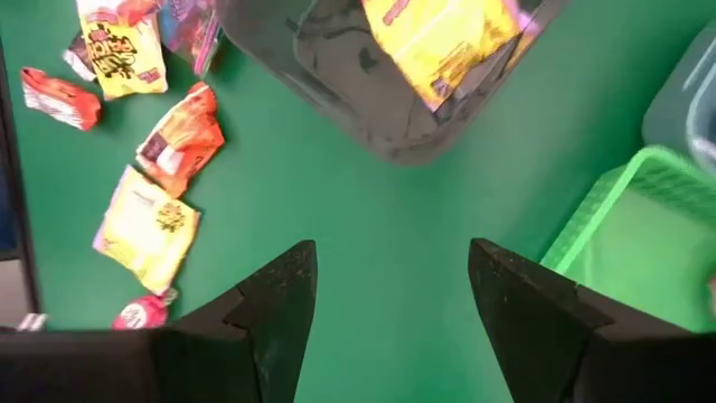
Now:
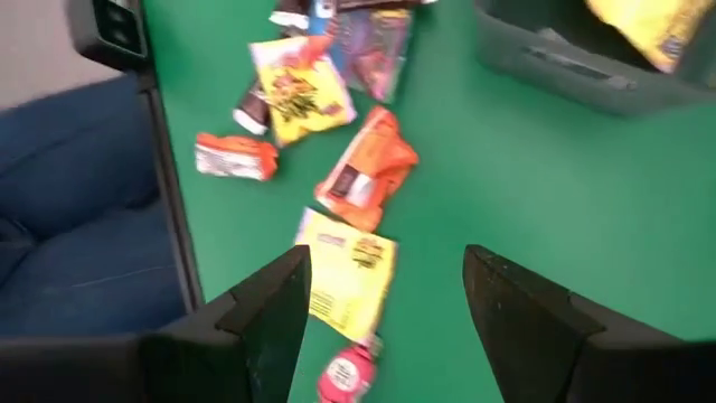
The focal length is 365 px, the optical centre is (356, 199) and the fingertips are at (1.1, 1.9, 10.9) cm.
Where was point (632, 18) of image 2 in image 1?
[408, 52]
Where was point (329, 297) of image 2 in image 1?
[131, 249]
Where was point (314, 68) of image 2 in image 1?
[138, 29]
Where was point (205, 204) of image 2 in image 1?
[34, 140]
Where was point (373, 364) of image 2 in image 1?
[163, 311]
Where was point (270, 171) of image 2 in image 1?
[90, 123]
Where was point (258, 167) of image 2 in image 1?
[78, 117]
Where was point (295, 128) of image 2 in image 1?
[118, 85]
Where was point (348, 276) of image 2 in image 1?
[151, 234]
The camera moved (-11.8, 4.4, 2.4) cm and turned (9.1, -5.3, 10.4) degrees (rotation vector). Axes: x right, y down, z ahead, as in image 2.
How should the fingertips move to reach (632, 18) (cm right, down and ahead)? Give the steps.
In image 1: (408, 52)
Lens distortion: small
Without the rotation = (408, 52) rotated by (-9.1, 5.3, -10.4) degrees = (418, 104)
Parallax in x = 418 − 632 = -214 px
Pixels from centre = 418 − 356 = 62 px
Depth = (focal length × move right − pixels from centre × move ahead) ÷ parallax = (365 × (-11.8) − 62 × 2.4) ÷ (-214) = (-4307 − 148.8) ÷ (-214) = -4455.8 ÷ (-214) = 20.8 cm
Right of the camera ≈ 15.9 cm
Down from the camera ≈ -10.4 cm
Offset = (right, down, depth) − fingertips = (15.9, -10.4, 20.8) − (1.1, 1.9, 10.9) = (14.8, -12.3, 9.9) cm
Would closing now pinch that exact spot? no
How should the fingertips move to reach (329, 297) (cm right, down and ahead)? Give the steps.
In image 1: (131, 249)
Lens distortion: small
Without the rotation = (131, 249) rotated by (-9.1, 5.3, -10.4) degrees = (184, 343)
Parallax in x = 184 − 329 = -145 px
Pixels from centre = 184 − 356 = -172 px
Depth = (focal length × move right − pixels from centre × move ahead) ÷ parallax = (365 × (-11.8) − (-172) × 2.4) ÷ (-145) = (-4307 − (-412.8)) ÷ (-145) = -3894.2 ÷ (-145) = 26.9 cm
Right of the camera = (x − centre x) × depth ÷ focal length = (329 − 356) × 26.9 ÷ 365 = -2.0 cm
Down from the camera = (y − centre y) × depth ÷ focal length = (297 − 199) × 26.9 ÷ 365 = 7.2 cm
Offset = (right, down, depth) − fingertips = (-2.0, 7.2, 26.9) − (1.1, 1.9, 10.9) = (-3.1, 5.3, 16.0) cm
Would closing now pinch that exact spot? no
